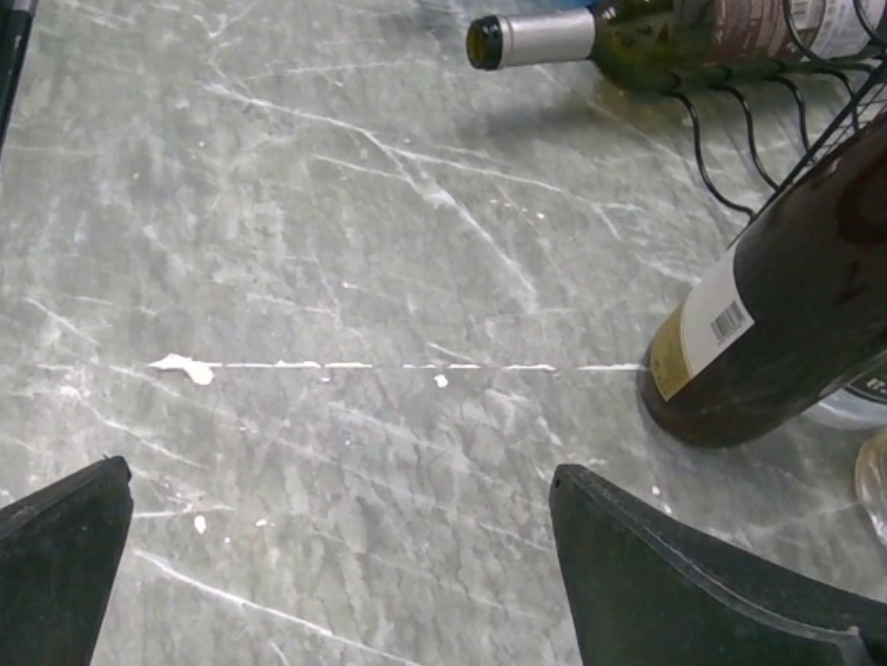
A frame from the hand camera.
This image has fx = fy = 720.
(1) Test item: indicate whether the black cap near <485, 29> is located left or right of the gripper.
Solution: right
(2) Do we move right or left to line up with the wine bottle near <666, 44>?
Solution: right
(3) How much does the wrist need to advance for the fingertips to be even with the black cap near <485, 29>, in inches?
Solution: 13.1
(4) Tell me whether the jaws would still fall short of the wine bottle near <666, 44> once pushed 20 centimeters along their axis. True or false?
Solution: true
